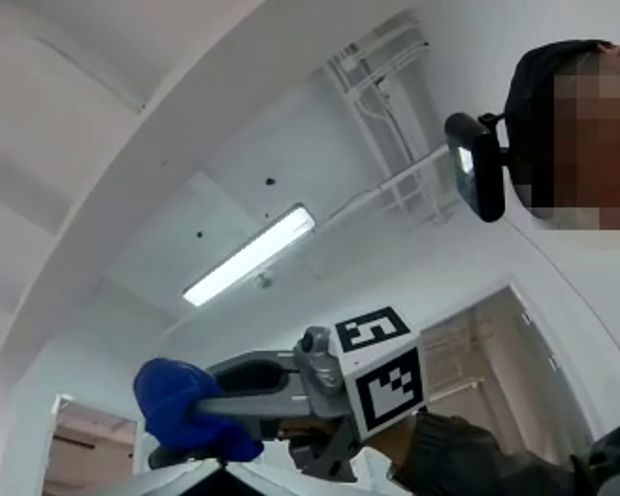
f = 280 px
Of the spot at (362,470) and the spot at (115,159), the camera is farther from the spot at (362,470).
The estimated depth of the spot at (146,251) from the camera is 2.6 m.
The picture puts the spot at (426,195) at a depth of 2.7 m.
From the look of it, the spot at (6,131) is 1.3 m from the camera.
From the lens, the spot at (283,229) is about 2.0 m away.
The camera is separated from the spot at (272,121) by 2.3 m.
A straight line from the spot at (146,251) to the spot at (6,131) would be 1.7 m long.
